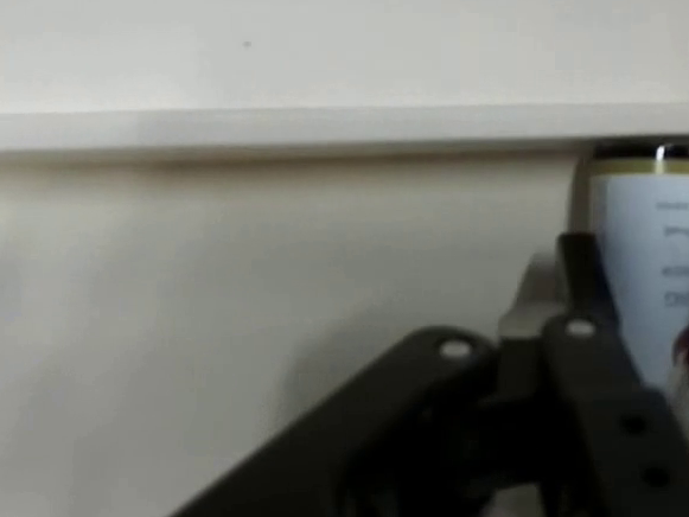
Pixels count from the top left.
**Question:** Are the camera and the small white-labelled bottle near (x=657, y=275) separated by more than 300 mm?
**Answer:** No

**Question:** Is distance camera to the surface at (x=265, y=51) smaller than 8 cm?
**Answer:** No

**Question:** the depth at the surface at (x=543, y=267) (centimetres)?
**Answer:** From where the picture was taken, the surface at (x=543, y=267) is about 18.3 cm away.

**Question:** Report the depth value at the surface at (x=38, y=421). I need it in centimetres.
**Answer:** From where the picture was taken, the surface at (x=38, y=421) is about 18.6 cm away.

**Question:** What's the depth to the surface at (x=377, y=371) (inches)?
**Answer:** Along the camera's viewing axis, the surface at (x=377, y=371) is 4.6 in out.

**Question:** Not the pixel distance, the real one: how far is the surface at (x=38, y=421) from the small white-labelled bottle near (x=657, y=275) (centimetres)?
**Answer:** The distance of the surface at (x=38, y=421) from the small white-labelled bottle near (x=657, y=275) is about 12.3 cm.

